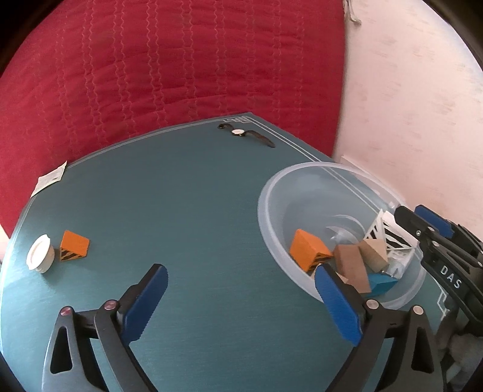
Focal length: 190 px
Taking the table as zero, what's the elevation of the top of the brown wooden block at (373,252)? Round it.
3cm.
